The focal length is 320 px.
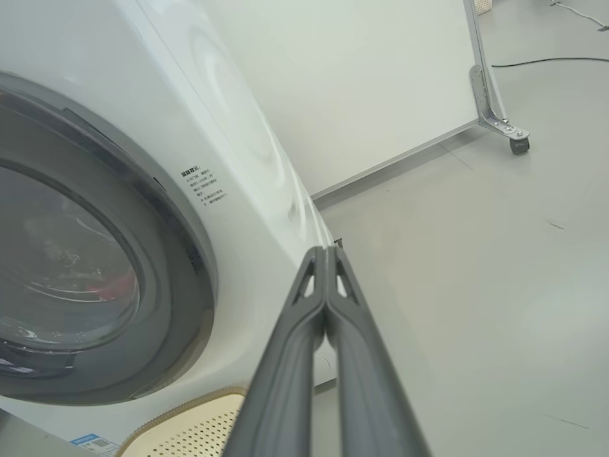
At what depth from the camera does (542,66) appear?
1123 millimetres

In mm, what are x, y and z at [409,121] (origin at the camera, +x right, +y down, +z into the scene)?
(303, -308, 907)

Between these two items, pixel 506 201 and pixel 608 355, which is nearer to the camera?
pixel 608 355

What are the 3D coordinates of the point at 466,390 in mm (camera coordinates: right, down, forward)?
(237, 237, 456)

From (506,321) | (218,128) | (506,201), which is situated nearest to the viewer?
(218,128)

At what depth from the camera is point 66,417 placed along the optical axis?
51.8 cm

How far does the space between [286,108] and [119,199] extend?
0.63 m

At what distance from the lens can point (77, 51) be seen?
258mm

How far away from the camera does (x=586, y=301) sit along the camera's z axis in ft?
1.54

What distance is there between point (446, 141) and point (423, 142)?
0.494 ft

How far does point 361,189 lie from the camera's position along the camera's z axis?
1.06 m

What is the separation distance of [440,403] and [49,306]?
59.0cm

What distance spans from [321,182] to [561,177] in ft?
1.99

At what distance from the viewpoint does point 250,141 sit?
1.492 ft

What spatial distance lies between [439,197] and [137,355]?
0.75m

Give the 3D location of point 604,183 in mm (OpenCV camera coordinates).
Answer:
(612, -91, 613)

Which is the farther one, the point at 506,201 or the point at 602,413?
the point at 506,201

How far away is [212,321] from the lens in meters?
0.38

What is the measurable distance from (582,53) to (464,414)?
132.3 centimetres

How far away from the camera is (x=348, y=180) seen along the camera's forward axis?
3.261ft

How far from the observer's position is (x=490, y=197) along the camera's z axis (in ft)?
2.44

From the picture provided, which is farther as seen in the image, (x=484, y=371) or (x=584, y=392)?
(x=484, y=371)

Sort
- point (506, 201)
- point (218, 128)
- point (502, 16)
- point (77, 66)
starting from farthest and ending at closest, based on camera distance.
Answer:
1. point (502, 16)
2. point (506, 201)
3. point (218, 128)
4. point (77, 66)
